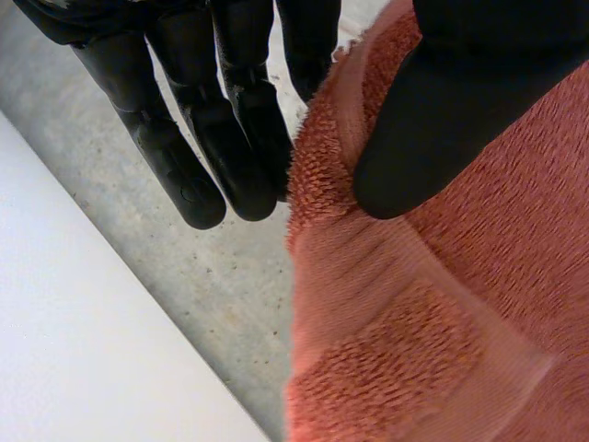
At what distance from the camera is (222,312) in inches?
22.69

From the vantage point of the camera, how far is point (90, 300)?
1.757ft

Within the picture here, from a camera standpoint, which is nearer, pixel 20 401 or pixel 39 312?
pixel 20 401

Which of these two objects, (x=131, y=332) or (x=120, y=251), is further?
(x=120, y=251)

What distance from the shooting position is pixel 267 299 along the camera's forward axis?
55.7 cm

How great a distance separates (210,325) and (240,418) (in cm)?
14.5

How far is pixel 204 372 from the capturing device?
55.2 centimetres

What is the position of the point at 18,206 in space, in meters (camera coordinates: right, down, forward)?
(-0.471, -0.030, 0.609)

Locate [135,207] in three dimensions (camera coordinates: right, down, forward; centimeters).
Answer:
(-29.7, -3.1, 66.9)

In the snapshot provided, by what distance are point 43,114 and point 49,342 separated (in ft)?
1.904

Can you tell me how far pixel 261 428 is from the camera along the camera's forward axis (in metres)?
0.524

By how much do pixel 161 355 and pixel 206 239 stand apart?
19.2 cm

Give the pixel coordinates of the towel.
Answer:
[442, 305]

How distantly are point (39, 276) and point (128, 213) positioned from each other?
19.3 cm

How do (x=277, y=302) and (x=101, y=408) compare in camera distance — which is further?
(x=277, y=302)

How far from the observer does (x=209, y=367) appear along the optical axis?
56.6 cm

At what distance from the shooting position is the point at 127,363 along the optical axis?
0.485 meters

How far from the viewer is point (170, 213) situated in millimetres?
641
